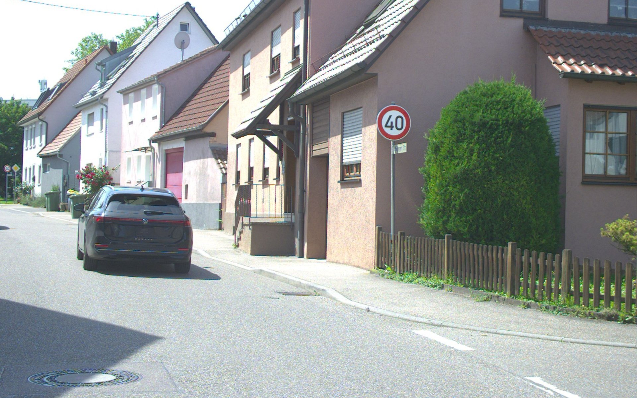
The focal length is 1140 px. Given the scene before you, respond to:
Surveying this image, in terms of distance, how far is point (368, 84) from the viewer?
20.6 meters

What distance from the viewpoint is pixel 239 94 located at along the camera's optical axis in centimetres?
4107

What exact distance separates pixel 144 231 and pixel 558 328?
7545 millimetres

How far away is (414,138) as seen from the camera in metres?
19.2

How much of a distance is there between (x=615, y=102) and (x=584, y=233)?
89.4 inches

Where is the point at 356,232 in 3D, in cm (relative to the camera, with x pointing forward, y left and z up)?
(2128, -75, -70)

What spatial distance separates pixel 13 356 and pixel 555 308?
22.9 ft

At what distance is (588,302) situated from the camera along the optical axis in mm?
13893

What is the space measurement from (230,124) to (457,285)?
2463 cm

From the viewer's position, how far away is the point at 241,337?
11.7 metres

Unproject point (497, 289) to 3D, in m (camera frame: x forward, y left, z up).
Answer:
(15.44, -2.47, -1.28)

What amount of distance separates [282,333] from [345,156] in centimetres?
1020

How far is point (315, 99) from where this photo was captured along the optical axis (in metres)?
23.6

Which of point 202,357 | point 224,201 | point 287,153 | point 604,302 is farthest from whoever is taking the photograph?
point 224,201

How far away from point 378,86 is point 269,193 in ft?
35.8

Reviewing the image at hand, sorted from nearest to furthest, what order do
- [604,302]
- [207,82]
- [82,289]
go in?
[604,302] < [82,289] < [207,82]

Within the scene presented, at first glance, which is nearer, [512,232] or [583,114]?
[512,232]

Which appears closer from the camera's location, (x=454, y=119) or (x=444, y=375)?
(x=444, y=375)

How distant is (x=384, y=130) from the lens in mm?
18878

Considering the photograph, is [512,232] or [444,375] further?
[512,232]

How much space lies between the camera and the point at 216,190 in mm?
40190

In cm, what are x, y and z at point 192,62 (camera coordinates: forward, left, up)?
(5265, 574, 609)

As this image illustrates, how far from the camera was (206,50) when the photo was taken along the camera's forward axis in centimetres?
5724
